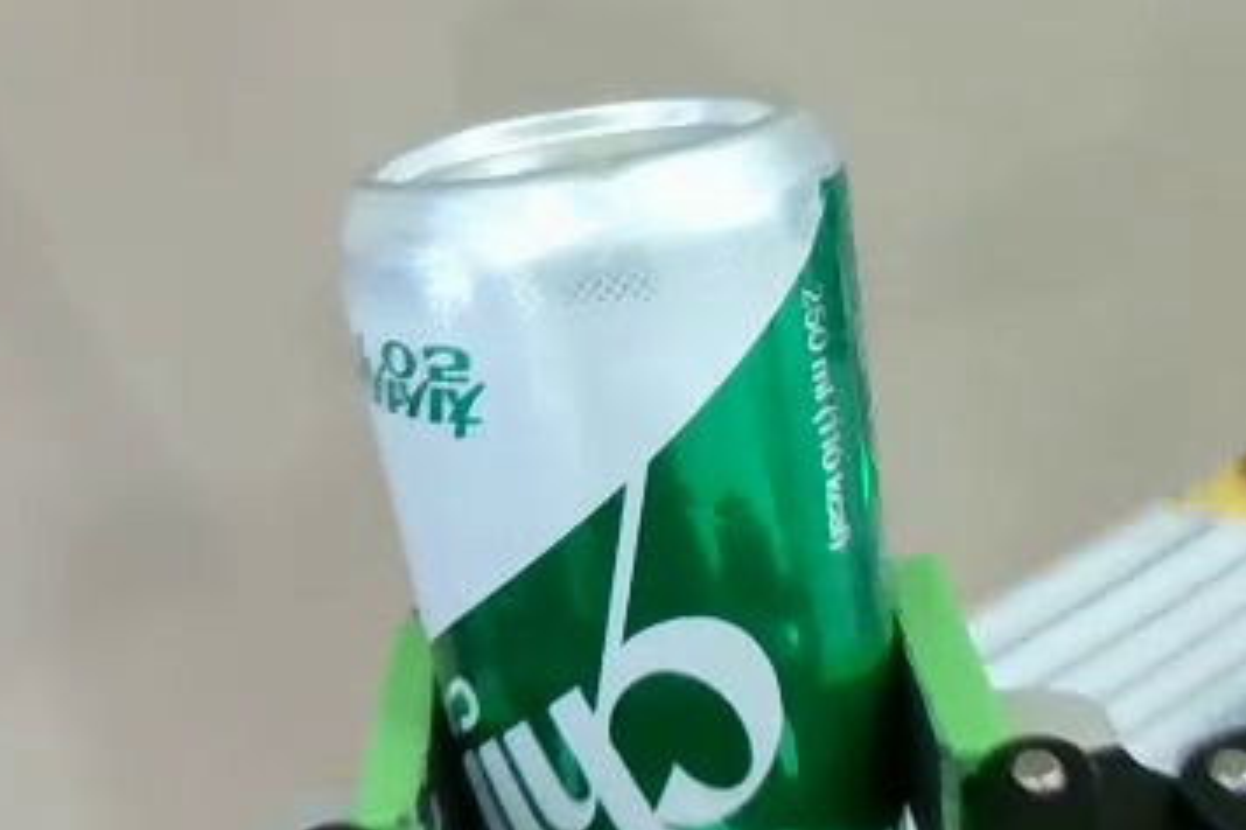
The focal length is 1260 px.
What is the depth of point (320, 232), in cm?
40.1
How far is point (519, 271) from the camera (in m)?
0.103
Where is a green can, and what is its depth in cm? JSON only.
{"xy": [603, 299], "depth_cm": 10.3}
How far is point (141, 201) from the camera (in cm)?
38.9
